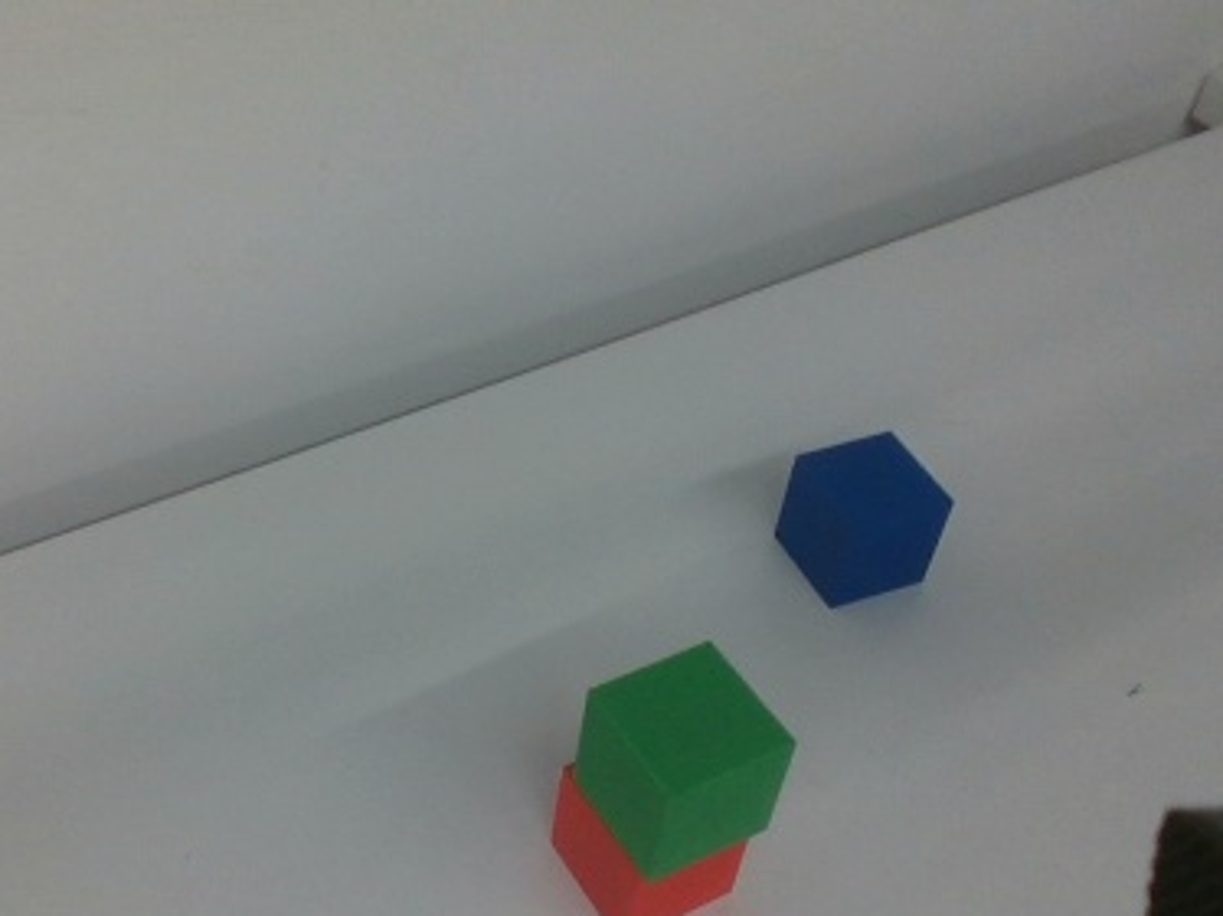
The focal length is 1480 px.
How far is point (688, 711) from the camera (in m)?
0.479
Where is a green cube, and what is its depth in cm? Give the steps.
Pixel: (681, 747)
Edges: (589, 800), (774, 716)
Size in the image = √((774 − 589)² + (800 − 716)²) = 203 px
Real size ≈ 6.9 cm
Distance from the camera = focal length × real size / size in the image = 1480 × 6.9 / 203 = 50.3 cm
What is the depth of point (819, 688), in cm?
60.9
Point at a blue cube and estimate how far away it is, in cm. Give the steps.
Pixel: (864, 508)
Edges: (778, 542), (941, 494)
Size in the image = √((941 − 778)² + (542 − 494)²) = 170 px
Real size ≈ 7.4 cm
Distance from the camera = focal length × real size / size in the image = 1480 × 7.4 / 170 = 64.4 cm
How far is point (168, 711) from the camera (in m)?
0.586
